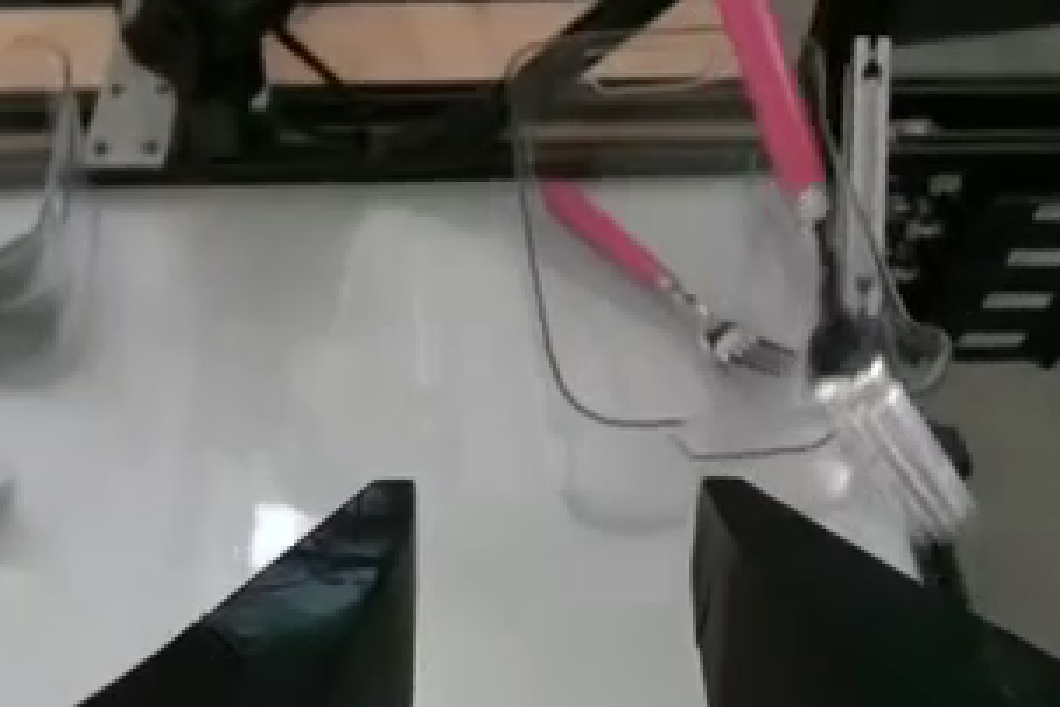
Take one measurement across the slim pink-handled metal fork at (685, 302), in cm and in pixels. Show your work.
Real size ≈ 17.4 cm
Endpoints: (543, 195), (777, 372)
Size in pixels = √((777 − 543)² + (372 − 195)²) = 293 px
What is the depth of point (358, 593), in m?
0.080
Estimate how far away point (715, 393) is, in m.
0.598
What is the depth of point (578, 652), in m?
0.512
